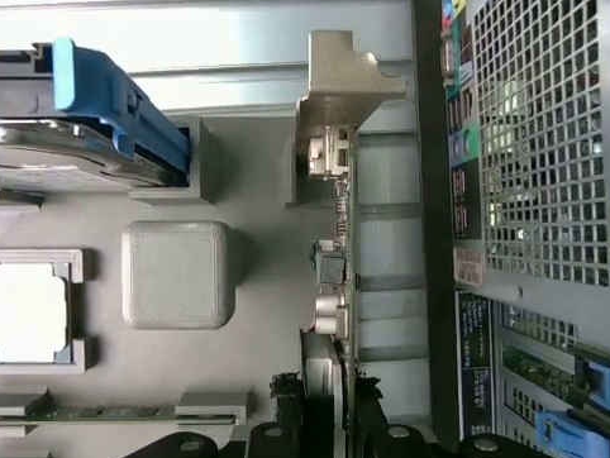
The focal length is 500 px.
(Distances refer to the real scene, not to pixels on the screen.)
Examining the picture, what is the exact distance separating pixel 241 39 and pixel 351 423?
220mm

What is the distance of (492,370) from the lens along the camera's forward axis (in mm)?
263

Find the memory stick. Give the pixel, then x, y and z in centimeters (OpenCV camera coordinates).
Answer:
[98,415], at (-10.7, 9.7, 25.2)

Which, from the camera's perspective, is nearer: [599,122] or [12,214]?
[599,122]

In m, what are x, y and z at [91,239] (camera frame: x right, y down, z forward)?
(-0.116, 0.006, 0.268)

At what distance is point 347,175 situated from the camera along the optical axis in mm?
144

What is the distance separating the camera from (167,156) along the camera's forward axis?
19.8cm

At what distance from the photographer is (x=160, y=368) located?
26.8cm

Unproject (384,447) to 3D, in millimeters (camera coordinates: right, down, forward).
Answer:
(16, 45, 101)

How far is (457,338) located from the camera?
263 mm

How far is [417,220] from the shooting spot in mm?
278

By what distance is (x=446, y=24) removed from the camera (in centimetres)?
25.6

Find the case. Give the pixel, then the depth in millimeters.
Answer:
(552,129), 163 millimeters

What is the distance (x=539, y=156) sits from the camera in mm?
172

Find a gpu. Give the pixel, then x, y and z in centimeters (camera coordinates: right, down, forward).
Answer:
(330, 313), at (0.8, 2.6, 15.3)

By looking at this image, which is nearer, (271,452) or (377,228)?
(271,452)

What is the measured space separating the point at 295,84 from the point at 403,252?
111 millimetres

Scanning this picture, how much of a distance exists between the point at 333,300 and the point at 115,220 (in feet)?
0.53

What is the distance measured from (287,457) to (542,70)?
147 mm

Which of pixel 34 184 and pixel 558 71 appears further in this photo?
pixel 34 184
